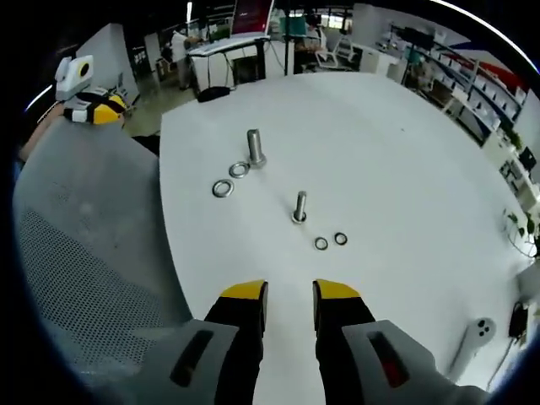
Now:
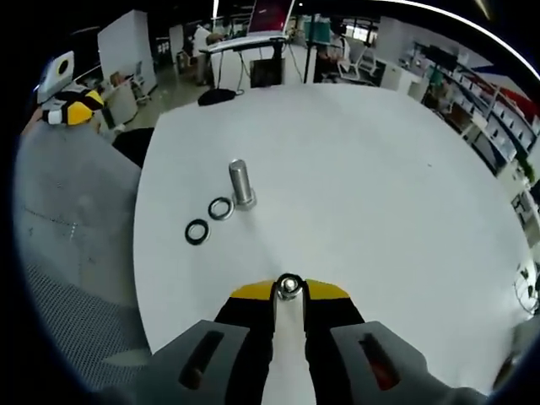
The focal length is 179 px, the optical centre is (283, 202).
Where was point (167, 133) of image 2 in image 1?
[176, 127]
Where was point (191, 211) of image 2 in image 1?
[214, 174]
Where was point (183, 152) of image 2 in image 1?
[196, 138]
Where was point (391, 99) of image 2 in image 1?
[367, 81]
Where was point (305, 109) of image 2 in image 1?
[292, 96]
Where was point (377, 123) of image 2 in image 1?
[354, 102]
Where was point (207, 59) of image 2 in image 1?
[188, 63]
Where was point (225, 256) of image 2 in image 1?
[248, 200]
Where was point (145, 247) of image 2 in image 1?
[176, 210]
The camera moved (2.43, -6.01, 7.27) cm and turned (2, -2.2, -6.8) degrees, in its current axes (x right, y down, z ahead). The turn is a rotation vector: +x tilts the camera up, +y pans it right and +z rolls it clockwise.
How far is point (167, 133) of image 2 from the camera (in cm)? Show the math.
Match in image 1: (176, 127)
Lens distortion: too large to triangulate
Estimated depth: about 34.1 cm
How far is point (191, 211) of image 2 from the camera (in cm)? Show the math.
Match in image 1: (214, 174)
Lens distortion: too large to triangulate
Estimated depth: about 22.2 cm
